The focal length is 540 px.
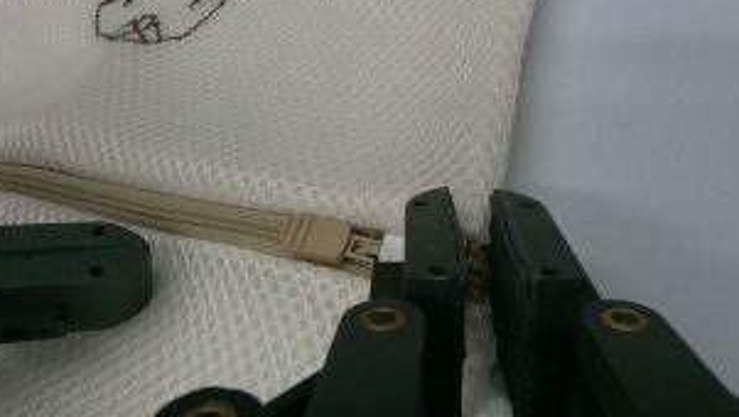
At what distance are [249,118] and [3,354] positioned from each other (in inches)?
3.25

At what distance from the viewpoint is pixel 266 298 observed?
4.26 inches

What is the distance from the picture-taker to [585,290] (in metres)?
0.071

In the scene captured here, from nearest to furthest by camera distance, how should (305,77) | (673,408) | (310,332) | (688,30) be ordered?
(673,408), (310,332), (688,30), (305,77)

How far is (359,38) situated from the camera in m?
0.162

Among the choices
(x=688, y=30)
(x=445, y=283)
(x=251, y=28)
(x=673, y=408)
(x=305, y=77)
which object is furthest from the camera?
(x=251, y=28)

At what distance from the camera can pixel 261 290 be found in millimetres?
110

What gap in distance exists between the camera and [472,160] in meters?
0.104

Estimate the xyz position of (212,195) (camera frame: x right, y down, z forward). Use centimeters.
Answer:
(-3.9, -0.3, 13.9)

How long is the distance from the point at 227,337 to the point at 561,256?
0.067 metres

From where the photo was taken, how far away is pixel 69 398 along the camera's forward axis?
0.116m

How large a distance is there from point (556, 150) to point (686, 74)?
3.5 centimetres

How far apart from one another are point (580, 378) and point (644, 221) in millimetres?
49

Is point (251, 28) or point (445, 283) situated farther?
point (251, 28)

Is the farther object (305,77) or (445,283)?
(305,77)

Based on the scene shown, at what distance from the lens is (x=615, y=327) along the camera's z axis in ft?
0.207

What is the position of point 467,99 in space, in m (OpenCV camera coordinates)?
(0.022, -0.025, 0.119)

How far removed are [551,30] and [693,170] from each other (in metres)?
0.053

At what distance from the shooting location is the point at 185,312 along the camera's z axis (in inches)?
4.62

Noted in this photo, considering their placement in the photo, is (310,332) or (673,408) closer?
(673,408)

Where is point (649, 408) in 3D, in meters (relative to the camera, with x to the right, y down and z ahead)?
(0.027, 0.020, 0.050)

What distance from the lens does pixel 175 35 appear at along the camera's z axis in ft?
0.662
